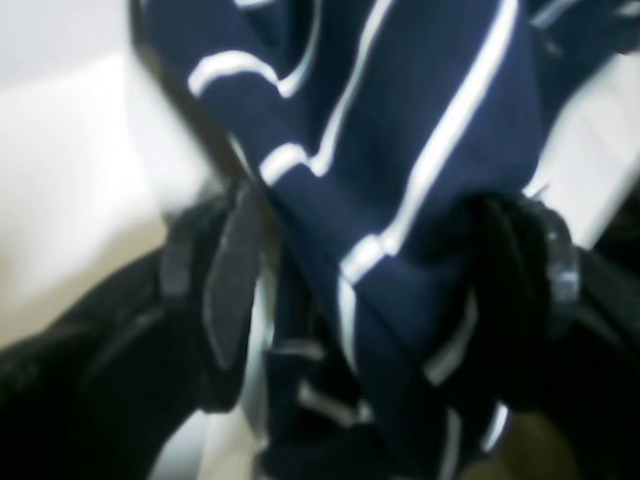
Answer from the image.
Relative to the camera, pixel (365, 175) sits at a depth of 11.9 centimetres.
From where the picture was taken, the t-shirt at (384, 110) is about 11.8 centimetres away.
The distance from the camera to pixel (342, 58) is 12.7 centimetres.
